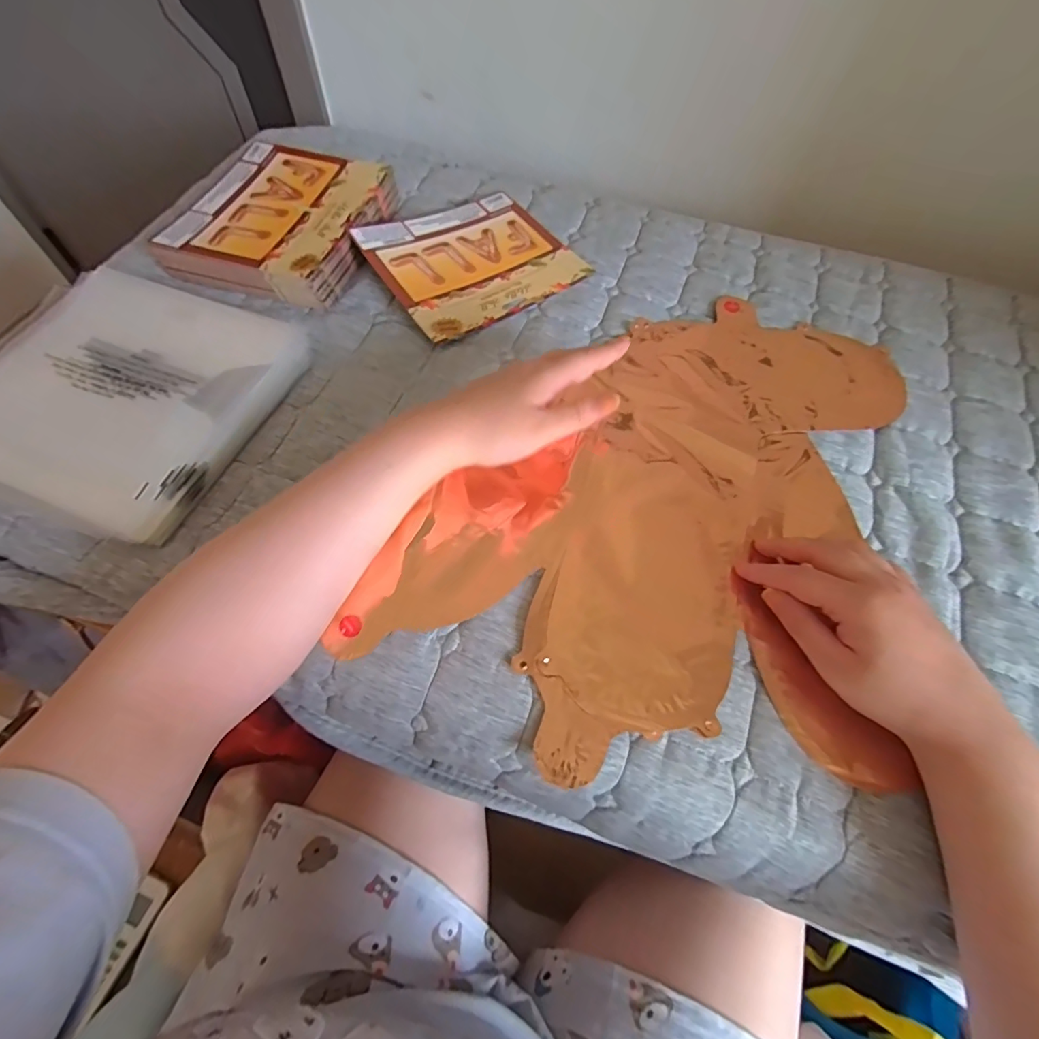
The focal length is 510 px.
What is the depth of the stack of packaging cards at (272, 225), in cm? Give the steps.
Endpoints: (155, 234), (349, 281)
True size ~ 20.8 cm
Apparent size = sqrt((349 - 155)**2 + (281 - 234)**2) = 200 px
Distance = focal length * true size / apparent size = 510 * 20.8 / 200 = 53.0 cm
